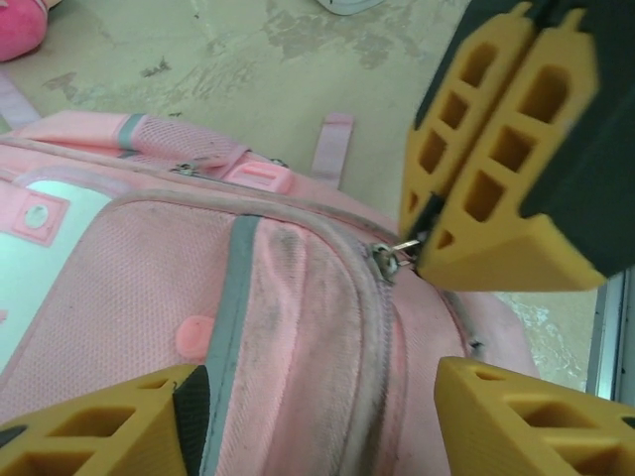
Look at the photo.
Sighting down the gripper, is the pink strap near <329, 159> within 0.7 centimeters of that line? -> Nope
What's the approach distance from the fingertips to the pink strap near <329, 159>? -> Roughly 26.4 centimeters.
